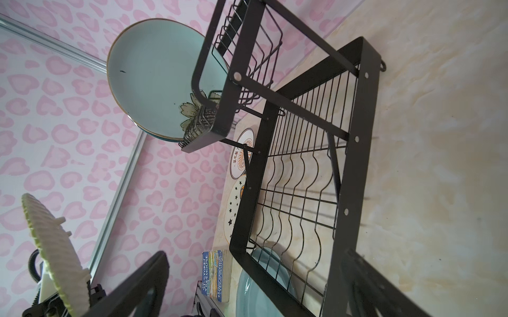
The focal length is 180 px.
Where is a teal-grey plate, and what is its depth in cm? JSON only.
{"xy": [154, 52], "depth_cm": 29.8}
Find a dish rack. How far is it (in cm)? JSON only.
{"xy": [299, 217], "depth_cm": 37.0}
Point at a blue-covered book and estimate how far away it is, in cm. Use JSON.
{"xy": [217, 260], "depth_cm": 59.0}
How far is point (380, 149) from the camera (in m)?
0.269
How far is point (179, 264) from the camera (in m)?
0.761
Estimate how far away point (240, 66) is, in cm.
17.4
